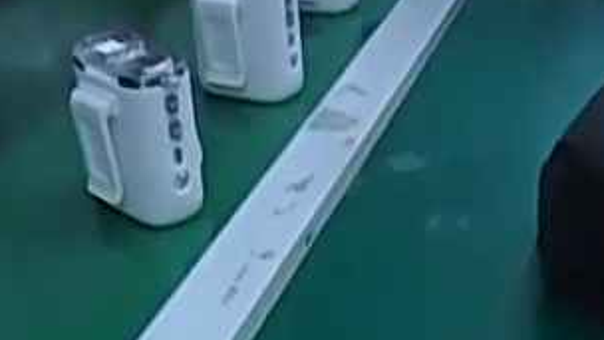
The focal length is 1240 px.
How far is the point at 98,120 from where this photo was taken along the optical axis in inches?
23.83

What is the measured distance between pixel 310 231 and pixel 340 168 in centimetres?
6.5

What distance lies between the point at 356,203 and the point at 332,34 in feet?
0.944

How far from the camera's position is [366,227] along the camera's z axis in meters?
0.608

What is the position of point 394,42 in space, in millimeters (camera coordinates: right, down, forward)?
(60, -82, 813)

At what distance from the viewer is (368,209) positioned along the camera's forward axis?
0.623 m

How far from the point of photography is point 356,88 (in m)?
0.742

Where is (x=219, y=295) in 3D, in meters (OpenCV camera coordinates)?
(-0.036, 0.055, 0.544)

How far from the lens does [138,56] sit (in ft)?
1.990

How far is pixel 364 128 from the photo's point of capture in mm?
694

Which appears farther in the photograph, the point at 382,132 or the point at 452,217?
the point at 382,132

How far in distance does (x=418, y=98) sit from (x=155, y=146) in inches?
9.93

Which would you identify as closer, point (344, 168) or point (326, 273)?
point (326, 273)

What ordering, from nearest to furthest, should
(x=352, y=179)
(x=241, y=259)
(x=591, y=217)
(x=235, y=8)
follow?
(x=591, y=217) < (x=241, y=259) < (x=352, y=179) < (x=235, y=8)

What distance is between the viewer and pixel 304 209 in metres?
0.617

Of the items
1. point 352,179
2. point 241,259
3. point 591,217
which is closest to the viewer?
point 591,217

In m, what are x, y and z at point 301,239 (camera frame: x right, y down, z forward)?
(0.000, 0.033, 0.592)

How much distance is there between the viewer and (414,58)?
796mm

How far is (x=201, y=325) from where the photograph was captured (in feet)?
1.738

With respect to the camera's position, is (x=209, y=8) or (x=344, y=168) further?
(x=209, y=8)

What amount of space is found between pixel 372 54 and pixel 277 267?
239 mm

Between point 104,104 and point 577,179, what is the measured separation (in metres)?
0.234

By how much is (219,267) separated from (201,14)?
0.762 feet
